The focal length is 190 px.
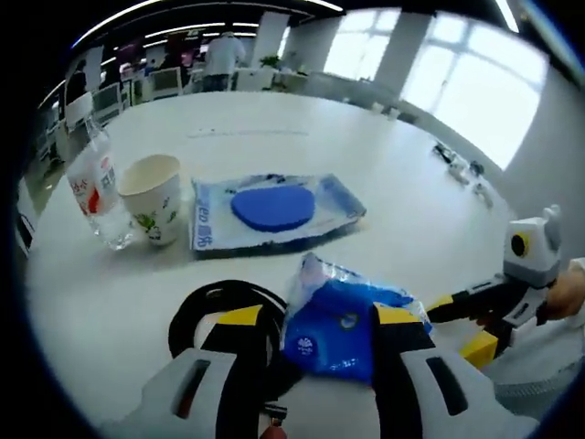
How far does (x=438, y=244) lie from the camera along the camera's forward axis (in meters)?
0.289

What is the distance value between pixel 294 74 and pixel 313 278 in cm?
344.0

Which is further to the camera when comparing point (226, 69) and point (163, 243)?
point (226, 69)

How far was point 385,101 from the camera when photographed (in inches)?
76.00

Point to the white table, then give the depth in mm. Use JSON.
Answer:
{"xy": [393, 197], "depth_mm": 351}

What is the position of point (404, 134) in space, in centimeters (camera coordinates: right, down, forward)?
(48.0, -46.6, 84.3)

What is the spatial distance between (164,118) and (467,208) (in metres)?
0.982

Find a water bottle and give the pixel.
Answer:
(95,187)

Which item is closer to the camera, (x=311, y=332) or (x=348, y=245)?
(x=311, y=332)

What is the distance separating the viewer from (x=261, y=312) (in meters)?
0.104

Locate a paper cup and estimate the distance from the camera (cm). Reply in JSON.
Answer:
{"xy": [154, 198], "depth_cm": 12.4}

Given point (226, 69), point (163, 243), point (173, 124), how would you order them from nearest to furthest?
point (163, 243), point (173, 124), point (226, 69)

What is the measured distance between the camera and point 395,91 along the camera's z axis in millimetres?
2116

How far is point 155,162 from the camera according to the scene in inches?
5.71

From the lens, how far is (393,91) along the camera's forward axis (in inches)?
83.98

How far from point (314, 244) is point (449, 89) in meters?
2.661

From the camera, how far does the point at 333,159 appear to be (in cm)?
39.0

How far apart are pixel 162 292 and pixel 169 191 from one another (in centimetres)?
9.6

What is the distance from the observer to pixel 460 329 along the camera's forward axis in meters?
0.179

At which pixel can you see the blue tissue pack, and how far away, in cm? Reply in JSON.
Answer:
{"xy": [343, 315], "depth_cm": 13.4}

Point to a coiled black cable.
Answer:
(186,311)

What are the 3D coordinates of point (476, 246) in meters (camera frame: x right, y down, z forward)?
(0.385, 0.050, 0.329)
